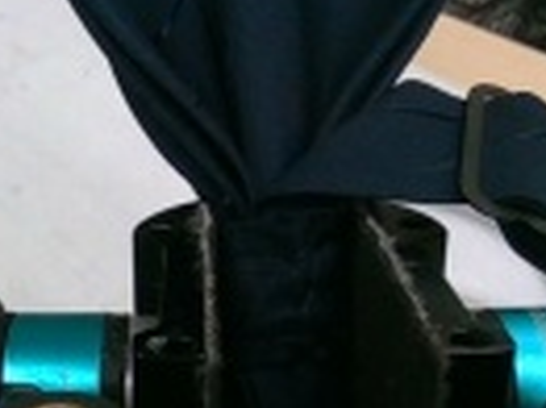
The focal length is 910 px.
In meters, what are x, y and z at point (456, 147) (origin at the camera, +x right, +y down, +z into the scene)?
(0.022, -0.007, 0.112)

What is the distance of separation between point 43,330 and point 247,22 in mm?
41

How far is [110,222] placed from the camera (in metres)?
0.395

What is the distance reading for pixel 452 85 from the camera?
0.486 metres

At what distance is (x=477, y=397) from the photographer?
78 mm

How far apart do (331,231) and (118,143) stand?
34.1 cm

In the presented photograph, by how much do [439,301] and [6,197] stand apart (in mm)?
356

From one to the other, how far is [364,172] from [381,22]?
19 mm

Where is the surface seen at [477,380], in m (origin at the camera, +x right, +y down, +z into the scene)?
(0.017, 0.015, 0.078)

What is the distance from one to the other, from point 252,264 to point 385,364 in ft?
0.073

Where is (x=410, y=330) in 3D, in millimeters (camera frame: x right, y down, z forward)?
(12, 12, 84)

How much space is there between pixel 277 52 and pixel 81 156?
13.34 inches

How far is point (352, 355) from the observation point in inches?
4.13

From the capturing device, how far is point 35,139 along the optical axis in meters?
0.444

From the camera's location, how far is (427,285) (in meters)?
0.088

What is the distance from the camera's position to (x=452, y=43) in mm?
520

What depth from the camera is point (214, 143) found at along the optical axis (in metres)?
0.106

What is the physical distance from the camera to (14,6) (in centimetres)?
55.1
